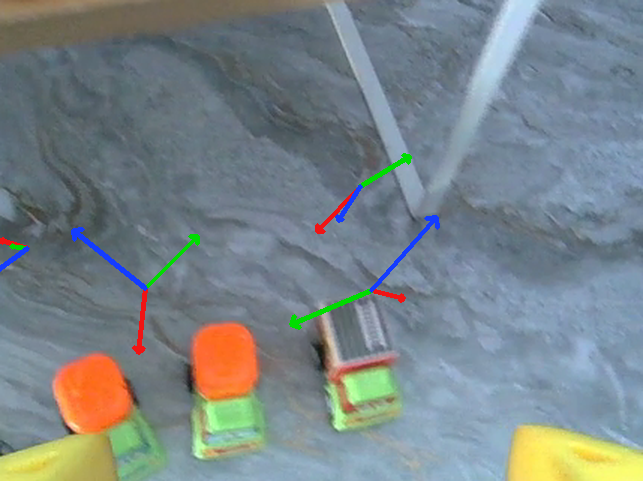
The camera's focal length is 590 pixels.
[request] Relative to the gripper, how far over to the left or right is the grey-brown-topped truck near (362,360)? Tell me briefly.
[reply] Looks like 2.2 cm right.
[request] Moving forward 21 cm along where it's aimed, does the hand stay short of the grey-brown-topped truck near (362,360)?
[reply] No.
